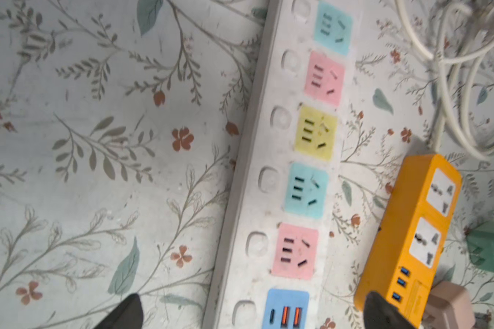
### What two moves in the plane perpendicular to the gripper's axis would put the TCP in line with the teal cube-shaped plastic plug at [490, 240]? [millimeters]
269 mm right, 107 mm down

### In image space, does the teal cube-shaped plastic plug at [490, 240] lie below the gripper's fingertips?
no

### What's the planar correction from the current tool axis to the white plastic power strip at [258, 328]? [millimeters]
4 mm right, 79 mm down

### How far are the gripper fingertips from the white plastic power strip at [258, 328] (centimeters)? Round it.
9 cm

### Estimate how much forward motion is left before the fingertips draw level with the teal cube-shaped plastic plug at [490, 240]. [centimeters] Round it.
15 cm

